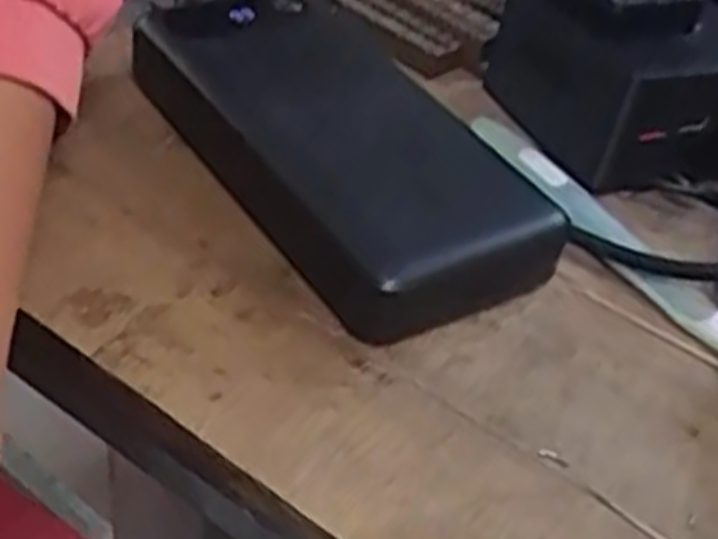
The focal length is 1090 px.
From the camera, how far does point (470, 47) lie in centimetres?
42.7

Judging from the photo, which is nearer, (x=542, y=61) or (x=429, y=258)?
(x=429, y=258)

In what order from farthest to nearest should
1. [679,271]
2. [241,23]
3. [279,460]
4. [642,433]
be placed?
[241,23] > [679,271] > [642,433] > [279,460]

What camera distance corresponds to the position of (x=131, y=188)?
0.337 m

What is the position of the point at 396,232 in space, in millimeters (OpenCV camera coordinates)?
(10, -10, 297)

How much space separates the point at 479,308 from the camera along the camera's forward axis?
319 mm

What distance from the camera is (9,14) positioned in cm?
27.8

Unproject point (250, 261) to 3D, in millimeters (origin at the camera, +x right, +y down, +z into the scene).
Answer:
(-32, -2, 318)

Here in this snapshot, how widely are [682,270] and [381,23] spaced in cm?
16.2

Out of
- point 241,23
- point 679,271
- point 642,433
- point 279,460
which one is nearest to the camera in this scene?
point 279,460

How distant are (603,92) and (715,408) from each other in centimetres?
11.4

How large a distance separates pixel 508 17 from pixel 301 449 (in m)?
0.213

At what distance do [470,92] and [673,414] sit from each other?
0.171 metres

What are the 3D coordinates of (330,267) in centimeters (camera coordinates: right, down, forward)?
(-0.8, -0.1, 30.5)

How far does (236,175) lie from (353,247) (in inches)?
2.29

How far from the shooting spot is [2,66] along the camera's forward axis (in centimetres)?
27.2

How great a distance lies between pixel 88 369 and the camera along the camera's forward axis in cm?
28.2

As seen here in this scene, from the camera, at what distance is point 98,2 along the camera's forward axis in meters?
0.312

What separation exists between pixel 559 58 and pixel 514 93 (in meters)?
0.034

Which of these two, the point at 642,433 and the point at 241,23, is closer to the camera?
the point at 642,433

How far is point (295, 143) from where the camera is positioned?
1.058ft

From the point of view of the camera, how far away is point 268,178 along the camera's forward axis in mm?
323

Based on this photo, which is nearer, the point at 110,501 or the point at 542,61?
the point at 110,501
